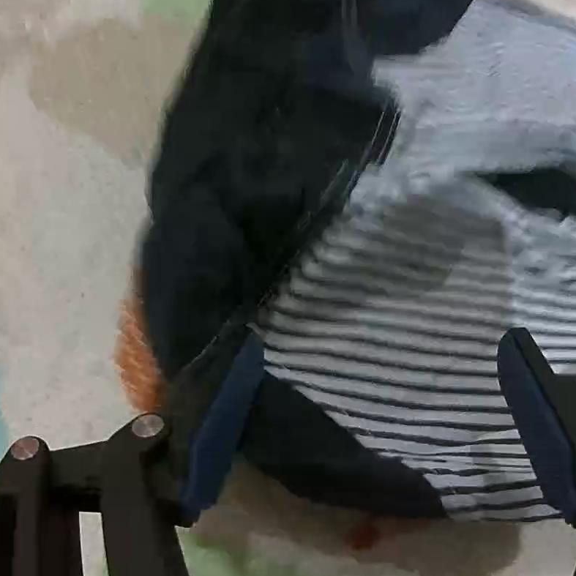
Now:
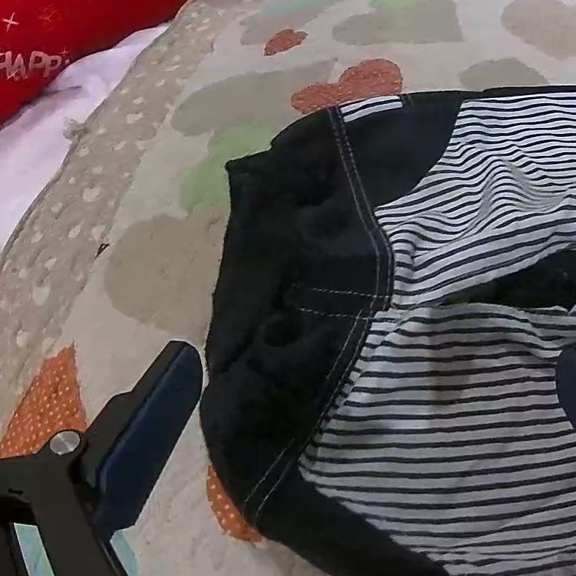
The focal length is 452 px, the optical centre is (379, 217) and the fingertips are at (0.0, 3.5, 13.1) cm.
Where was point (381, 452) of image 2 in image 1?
[349, 330]
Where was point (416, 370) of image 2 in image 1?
[399, 242]
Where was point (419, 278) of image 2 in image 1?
[415, 148]
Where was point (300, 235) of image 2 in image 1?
[294, 67]
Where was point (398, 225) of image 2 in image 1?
[398, 88]
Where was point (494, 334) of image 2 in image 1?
[487, 223]
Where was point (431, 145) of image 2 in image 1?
[436, 24]
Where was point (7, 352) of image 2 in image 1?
out of view
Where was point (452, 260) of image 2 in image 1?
[451, 139]
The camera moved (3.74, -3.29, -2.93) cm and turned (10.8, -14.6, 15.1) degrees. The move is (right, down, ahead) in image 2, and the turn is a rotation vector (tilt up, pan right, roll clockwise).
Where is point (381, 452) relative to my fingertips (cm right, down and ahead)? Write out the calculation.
In image 1: (349, 330)
Lens distortion: significant, but it mostly cancels in the depth
Without the rotation = (349, 330) rotated by (-10.8, 14.6, -15.1) degrees = (512, 418)
Shift in x = 512 − 381 = 131 px
Pixels from centre = 512 − 379 = 133 px
Depth = (focal length × move right − pixels from centre × move ahead) ÷ shift = (452 × 3.74 − 133 × (-2.93)) ÷ 131 = (1690.48 − (-389.69)) ÷ 131 = 2080.17 ÷ 131 = 15.9 cm
Right of the camera ≈ 0.1 cm
Down from the camera ≈ 9.2 cm
Offset = (right, down, depth) − fingertips = (0.1, 9.2, 15.9) − (0.0, 3.5, 13.1) = (0.1, 5.7, 2.8) cm
If I closed now, would that point be between the fingertips? no
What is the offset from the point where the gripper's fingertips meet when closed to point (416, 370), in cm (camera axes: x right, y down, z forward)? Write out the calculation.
In image 1: (399, 242)
Lens distortion: small
Without the rotation = (399, 242) rotated by (-10.8, 14.6, -15.1) degrees = (538, 310)
Shift in x = 538 − 416 = 122 px
Pixels from centre = 538 − 379 = 159 px
Depth = (focal length × move right − pixels from centre × move ahead) ÷ shift = (452 × 3.74 − 159 × (-2.93)) ÷ 122 = (1690.48 − (-465.87)) ÷ 122 = 2156.35 ÷ 122 = 17.7 cm
Right of the camera ≈ 1.5 cm
Down from the camera ≈ 6.3 cm
Offset = (right, down, depth) − fingertips = (1.5, 6.3, 17.7) − (0.0, 3.5, 13.1) = (1.5, 2.8, 4.6) cm
If I closed now, would that point be between the fingertips? no
